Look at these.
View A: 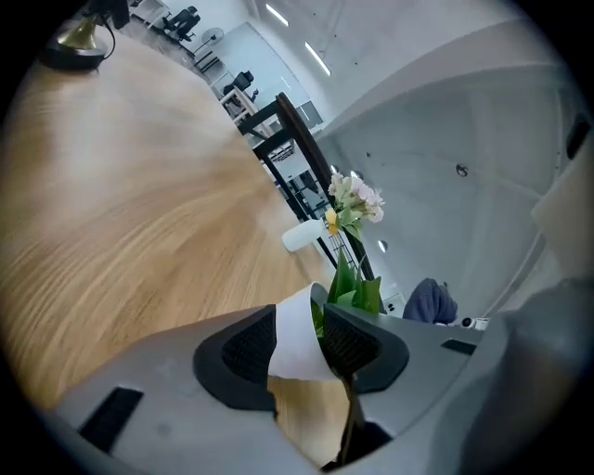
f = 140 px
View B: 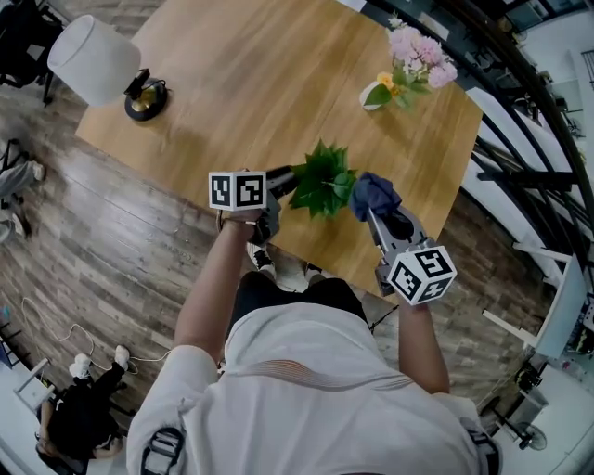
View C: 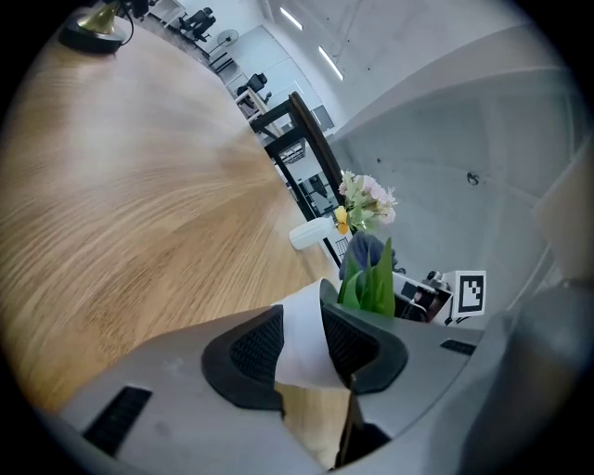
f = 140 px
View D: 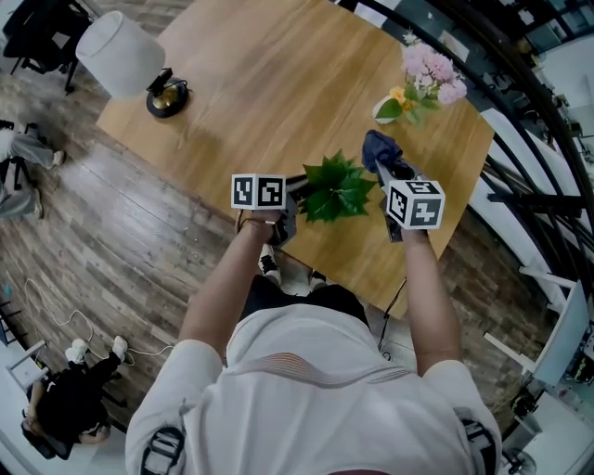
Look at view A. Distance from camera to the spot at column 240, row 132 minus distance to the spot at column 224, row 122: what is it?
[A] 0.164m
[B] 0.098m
A
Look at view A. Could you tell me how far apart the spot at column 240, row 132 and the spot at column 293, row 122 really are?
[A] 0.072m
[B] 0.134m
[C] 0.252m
C
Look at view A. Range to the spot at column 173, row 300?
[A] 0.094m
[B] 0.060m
A
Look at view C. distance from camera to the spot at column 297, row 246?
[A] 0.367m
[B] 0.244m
A
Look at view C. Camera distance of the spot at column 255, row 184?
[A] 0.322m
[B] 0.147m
A
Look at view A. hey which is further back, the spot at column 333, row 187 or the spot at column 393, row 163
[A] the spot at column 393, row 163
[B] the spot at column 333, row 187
A
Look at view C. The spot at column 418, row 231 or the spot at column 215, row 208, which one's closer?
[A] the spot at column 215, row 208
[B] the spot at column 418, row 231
A
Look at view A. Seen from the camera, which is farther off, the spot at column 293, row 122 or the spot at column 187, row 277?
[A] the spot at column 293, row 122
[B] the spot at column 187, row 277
A
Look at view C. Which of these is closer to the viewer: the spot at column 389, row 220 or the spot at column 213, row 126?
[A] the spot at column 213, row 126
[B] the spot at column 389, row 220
A
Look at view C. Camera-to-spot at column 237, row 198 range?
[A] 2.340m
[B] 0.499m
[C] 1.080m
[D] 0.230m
D
